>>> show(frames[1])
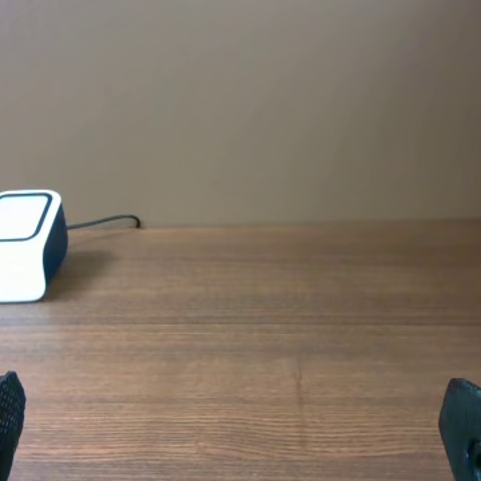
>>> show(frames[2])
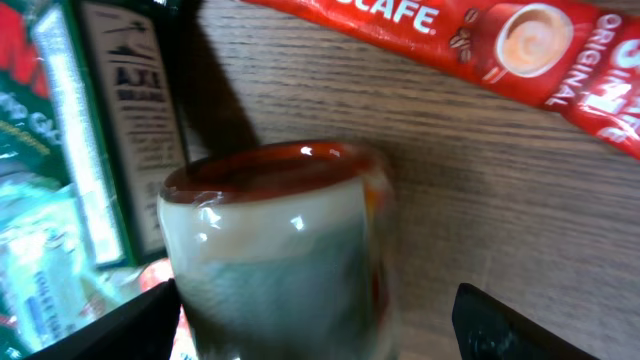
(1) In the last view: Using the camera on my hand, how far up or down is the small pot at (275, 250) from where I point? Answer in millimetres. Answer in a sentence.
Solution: From the hand camera's perspective, the small pot at (275, 250) is offset from the gripper centerline by 28 millimeters up.
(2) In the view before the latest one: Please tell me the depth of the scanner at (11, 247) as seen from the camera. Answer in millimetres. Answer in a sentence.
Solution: The distance from the camera to the scanner at (11, 247) comes out to 450 millimeters.
